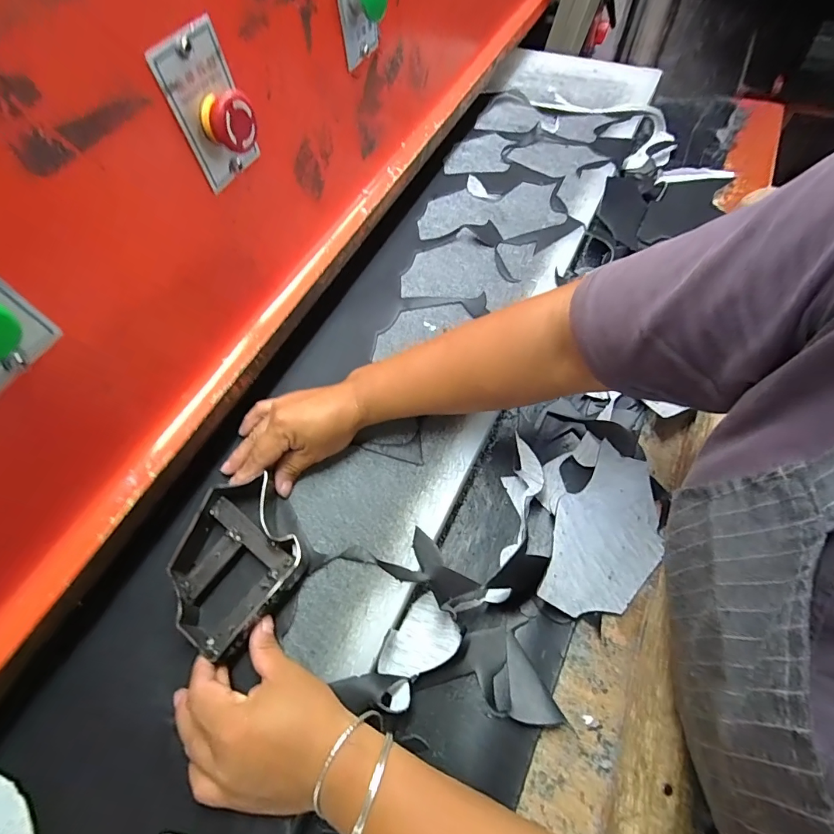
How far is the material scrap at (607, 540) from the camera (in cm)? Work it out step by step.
Edges: (604, 439), (604, 612)
Real size ≈ 16.0 cm
Size in the image = 612 − 439 = 173 px
Focal length ≈ 420 px
Distance from the camera = focal length × real size ÷ size in the image = 420 × 16.0 ÷ 173 = 38.8 cm
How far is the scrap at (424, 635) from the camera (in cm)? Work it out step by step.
Edges: (384, 674), (448, 611)
Real size ≈ 7.8 cm
Size in the image = √((448 − 384)² + (674 − 611)²) = 90 px
Distance from the camera = focal length × real size ÷ size in the image = 420 × 7.8 ÷ 90 = 36.4 cm
